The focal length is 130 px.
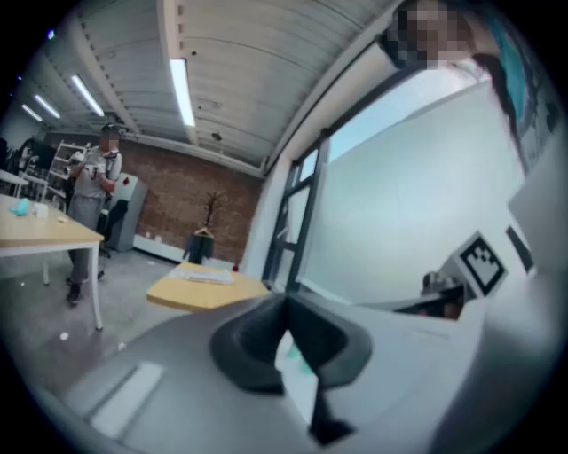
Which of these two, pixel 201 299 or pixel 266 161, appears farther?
pixel 266 161

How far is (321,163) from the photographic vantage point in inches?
55.78

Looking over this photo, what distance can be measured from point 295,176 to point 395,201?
75.41 inches

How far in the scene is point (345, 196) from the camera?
1.064 m

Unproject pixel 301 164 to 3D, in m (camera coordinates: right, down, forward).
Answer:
(0.281, -1.152, 2.274)

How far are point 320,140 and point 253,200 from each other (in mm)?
2175

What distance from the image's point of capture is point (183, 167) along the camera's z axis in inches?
100.44

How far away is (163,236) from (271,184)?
8.658 feet

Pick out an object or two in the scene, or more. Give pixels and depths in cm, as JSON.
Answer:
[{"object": "brick wall", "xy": [191, 200], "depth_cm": 264.0}]

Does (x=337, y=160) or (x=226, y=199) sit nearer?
(x=337, y=160)

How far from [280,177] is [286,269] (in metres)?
1.557

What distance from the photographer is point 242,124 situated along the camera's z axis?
6.525 feet

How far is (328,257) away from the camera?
106.5 cm

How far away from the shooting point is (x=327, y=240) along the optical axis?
1.143 meters

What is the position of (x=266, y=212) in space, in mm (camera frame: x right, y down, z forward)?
(-312, -255, 2159)

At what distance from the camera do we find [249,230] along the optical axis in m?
3.140

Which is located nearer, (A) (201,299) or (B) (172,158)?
(A) (201,299)

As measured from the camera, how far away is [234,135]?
2299 millimetres
